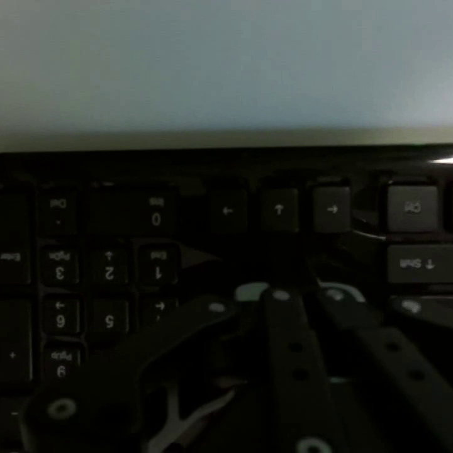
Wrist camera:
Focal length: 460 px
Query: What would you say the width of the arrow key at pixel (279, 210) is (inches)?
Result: Somewhere near 0.5 inches.
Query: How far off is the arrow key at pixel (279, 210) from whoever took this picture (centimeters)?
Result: About 17.2 centimeters from the camera.
